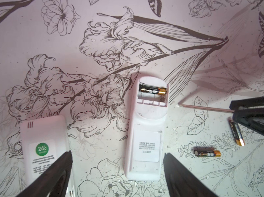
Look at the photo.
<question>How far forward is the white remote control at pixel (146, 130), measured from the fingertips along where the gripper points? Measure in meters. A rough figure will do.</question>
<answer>About 0.07 meters</answer>
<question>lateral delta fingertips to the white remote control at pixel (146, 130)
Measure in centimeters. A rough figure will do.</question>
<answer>Right by 5 centimeters</answer>
